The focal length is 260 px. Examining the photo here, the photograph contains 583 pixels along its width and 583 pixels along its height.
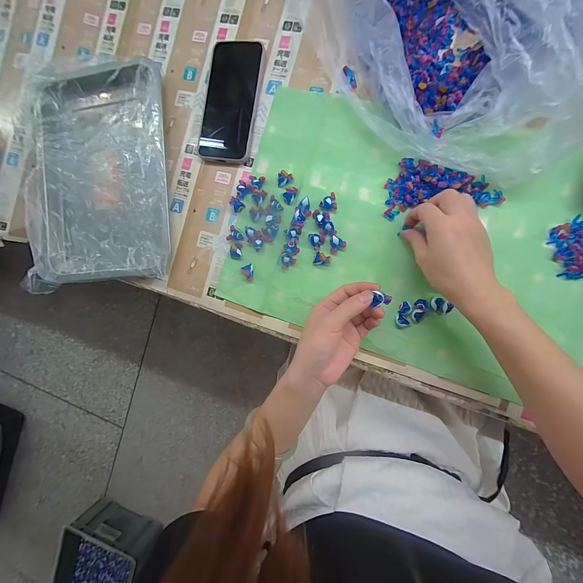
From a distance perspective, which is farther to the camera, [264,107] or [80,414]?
[80,414]

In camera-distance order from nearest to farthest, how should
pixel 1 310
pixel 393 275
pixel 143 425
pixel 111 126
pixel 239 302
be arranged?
1. pixel 393 275
2. pixel 239 302
3. pixel 111 126
4. pixel 143 425
5. pixel 1 310

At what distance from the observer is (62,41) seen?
40.2cm

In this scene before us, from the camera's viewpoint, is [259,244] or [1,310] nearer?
[259,244]

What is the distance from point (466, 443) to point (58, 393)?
1.882 meters

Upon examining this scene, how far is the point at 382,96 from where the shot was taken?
0.299 meters

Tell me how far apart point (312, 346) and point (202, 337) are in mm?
1013

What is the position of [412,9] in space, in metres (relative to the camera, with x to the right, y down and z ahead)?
(0.148, -0.344, 0.312)

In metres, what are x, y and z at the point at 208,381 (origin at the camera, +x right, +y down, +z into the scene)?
(-0.379, 0.413, 1.174)

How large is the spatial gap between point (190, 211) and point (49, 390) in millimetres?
1721

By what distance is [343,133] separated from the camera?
1.091 feet

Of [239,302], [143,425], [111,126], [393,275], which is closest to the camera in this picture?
[393,275]

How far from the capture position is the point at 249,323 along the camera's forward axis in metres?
0.352

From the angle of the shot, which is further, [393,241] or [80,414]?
[80,414]

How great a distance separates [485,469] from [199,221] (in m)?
0.521

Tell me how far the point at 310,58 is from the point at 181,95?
0.635 feet

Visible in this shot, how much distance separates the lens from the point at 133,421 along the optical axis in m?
1.291

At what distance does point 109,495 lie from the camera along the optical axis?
1.327 m

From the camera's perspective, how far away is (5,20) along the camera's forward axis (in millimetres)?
425

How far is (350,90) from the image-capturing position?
0.326 metres

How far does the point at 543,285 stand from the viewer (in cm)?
28.9

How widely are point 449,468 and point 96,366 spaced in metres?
1.573

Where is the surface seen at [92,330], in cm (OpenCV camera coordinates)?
(-104.2, 20.5, 133.8)
